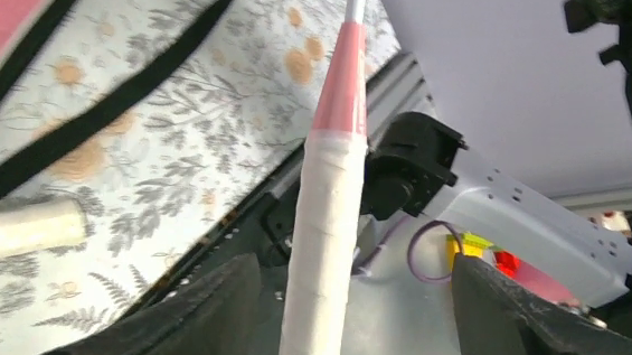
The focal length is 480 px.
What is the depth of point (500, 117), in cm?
74.1
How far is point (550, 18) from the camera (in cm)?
62.9
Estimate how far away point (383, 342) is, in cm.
57.2
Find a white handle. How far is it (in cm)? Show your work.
Location: (319, 267)
Endpoints: (287, 297), (346, 305)
Span in pixels = sqrt((346 - 287)^2 + (305 - 297)^2) = 60 px
Real span: about 2.3 cm
Depth = focal length * real span / span in pixels = 480 * 2.3 / 60 = 18.4 cm
